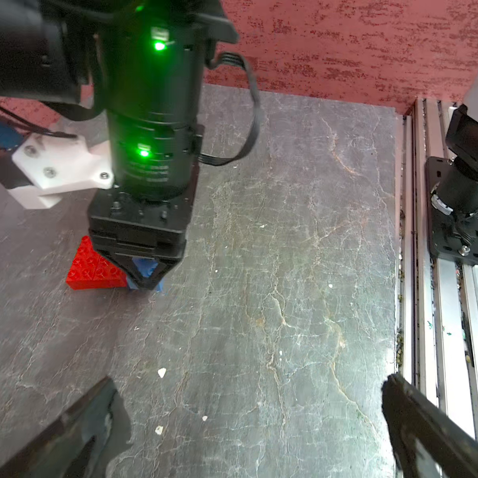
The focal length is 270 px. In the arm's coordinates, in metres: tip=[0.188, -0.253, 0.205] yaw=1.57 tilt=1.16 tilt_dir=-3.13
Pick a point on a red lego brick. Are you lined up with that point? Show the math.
Red lego brick: pixel (92, 273)
Where the gripper would land if lowered straight down: (260, 441)
Offset right in the image ≈ -0.195 m
Offset up in the image ≈ 0.152 m
Image right, in the arm's axes = (cos(yaw), sin(yaw)) = (cos(1.57), sin(1.57)) = (0.001, 1.000)
Image up, in the arm's axes = (-sin(yaw), cos(yaw)) = (-1.000, 0.001)
Move = offset right * image right + offset up * image up = -0.195 * (0.001, 1.000) + 0.152 * (-1.000, 0.001) = (-0.152, -0.195) m
Target = tip + move = (0.188, -0.253) + (-0.152, -0.195) = (0.036, -0.448) m
Length of the move = sqrt((-0.152)^2 + (-0.195)^2) = 0.247 m
Lined up (within 0.02 m)? 0.247 >= 0.02, so no
